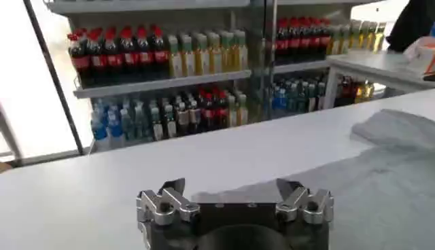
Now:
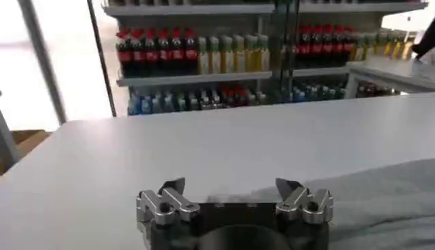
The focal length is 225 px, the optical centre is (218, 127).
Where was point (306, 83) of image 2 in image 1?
[285, 79]
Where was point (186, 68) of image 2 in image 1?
[157, 72]
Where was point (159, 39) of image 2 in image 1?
[121, 40]
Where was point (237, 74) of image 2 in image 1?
[214, 75]
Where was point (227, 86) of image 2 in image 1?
[203, 88]
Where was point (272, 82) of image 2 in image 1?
[252, 81]
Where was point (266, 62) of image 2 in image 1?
[243, 60]
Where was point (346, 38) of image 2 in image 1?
[322, 31]
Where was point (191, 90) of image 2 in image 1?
[163, 96]
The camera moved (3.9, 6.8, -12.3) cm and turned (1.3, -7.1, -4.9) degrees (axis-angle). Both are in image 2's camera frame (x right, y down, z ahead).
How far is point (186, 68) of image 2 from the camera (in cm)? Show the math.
Match in image 1: (157, 72)
Lens distortion: small
Without the rotation = (157, 72) rotated by (-1.3, 7.1, 4.9) degrees = (191, 75)
Shift in y = 75 - 68 = 7 px, too small to triangulate
Depth ~ 130.1 cm
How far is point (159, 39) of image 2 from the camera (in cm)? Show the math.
Match in image 1: (121, 40)
Lens distortion: small
Without the rotation = (121, 40) rotated by (-1.3, 7.1, 4.9) degrees = (160, 43)
Shift in y = 43 - 39 = 4 px, too small to triangulate
Depth ~ 122.1 cm
